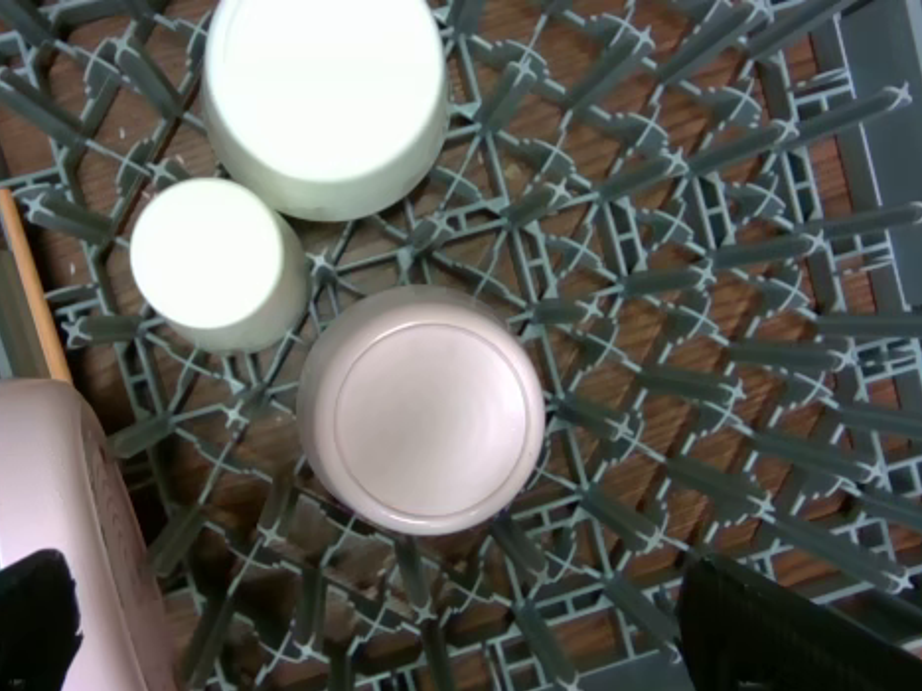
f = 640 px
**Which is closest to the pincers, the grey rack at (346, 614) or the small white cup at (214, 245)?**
small white cup

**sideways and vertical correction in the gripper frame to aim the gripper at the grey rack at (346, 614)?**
0.018 m left and 0.209 m down

